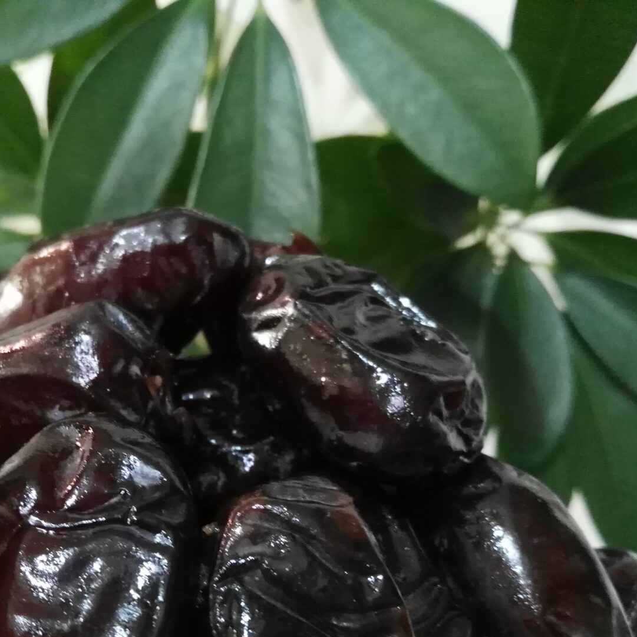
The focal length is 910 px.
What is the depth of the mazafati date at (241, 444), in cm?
14.2
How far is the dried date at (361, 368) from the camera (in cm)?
12.3
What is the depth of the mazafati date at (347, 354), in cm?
12.3
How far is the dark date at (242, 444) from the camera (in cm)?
14.2
